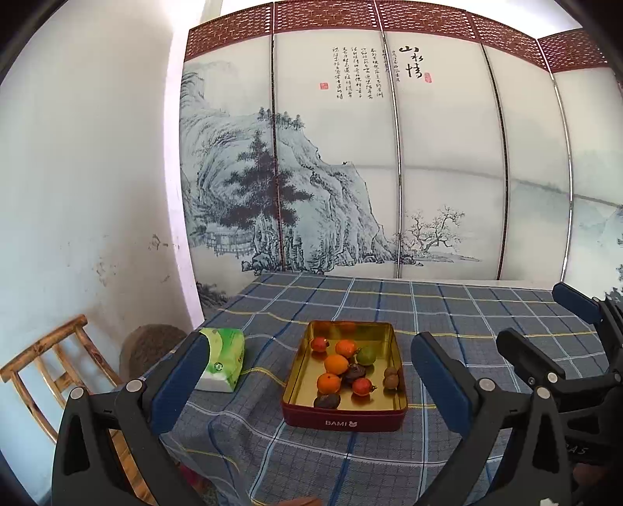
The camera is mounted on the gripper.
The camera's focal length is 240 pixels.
> Which one is deeper in the image, pixel (396,138) or pixel (320,317)?
Pixel (396,138)
> At what distance from the camera does pixel (342,433) appear (inches)?
Roughly 10.9in
> Pixel (320,317) to pixel (342,433), how far (inches)?
Roughly 13.9in
> closest to cam between pixel (374,354) and pixel (410,226)?
Pixel (374,354)
> Measure the straight-line distance from pixel (128,126) to pixel (264,322). Report lengths in inches.
Roughly 40.1in
> hey which is further back, pixel (264,322) or pixel (128,126)
Pixel (128,126)
> What's the 3D distance pixel (374,354) to pixel (410,226) (inches)?
Roughly 26.0in
